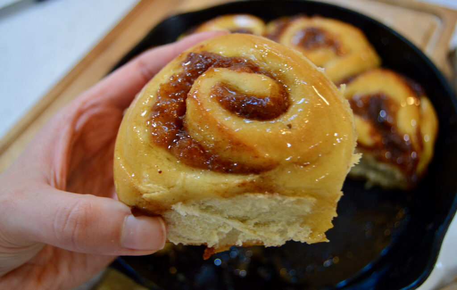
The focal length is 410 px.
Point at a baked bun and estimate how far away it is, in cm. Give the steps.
Pixel: (236, 147)
Edge pixels: (116, 152), (355, 139)
Size in pixels = sqrt((355 - 116)**2 + (152 - 139)**2) = 239 px
Real size ~ 8.0 cm
Depth = focal length * real size / size in pixels = 410 * 8.0 / 239 = 13.7 cm
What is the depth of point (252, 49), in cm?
14.7
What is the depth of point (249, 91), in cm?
13.5
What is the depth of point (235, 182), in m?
0.129
